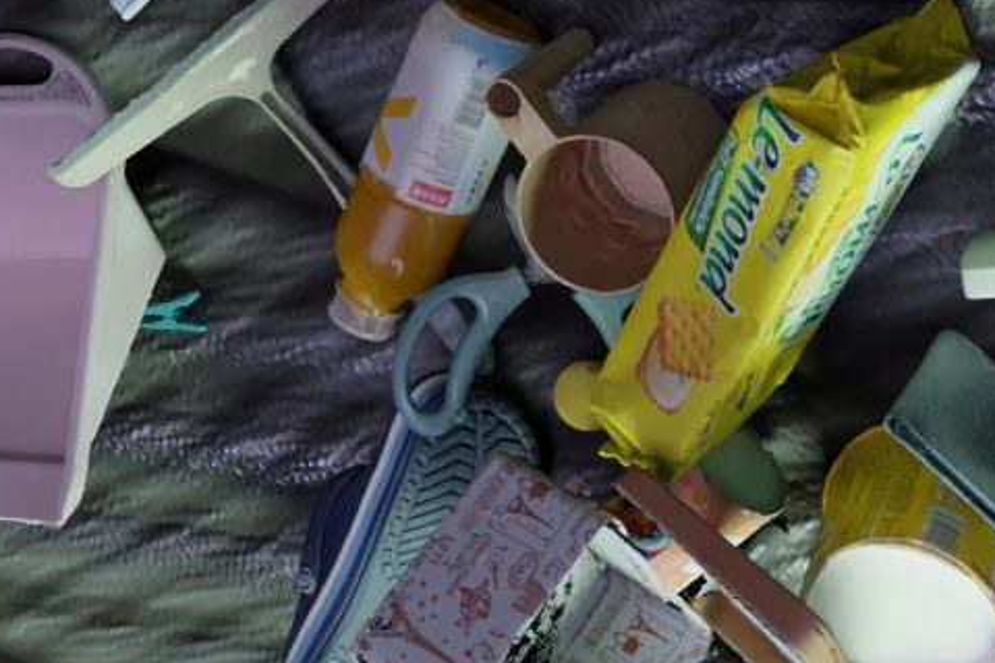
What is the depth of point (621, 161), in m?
0.922
